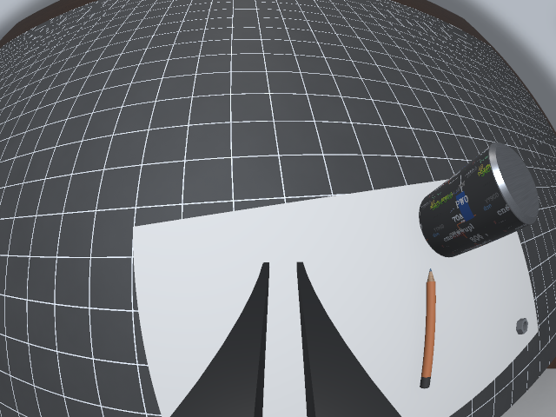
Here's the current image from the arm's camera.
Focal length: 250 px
From where the picture was taken, the pen near (429, 332) is about 0.177 m away.
The camera sees the can near (479, 203) at a depth of 0.146 m.
In this image, the depth of point (63, 217) is roughly 0.185 m.
When point (231, 10) and the nut near (521, 326) are compared by camera distance, the farther is point (231, 10).
In camera coordinates, point (512, 286) has a depth of 0.212 m.
Taking depth into account, point (321, 252) and the can near (479, 203) are 0.137 m apart.
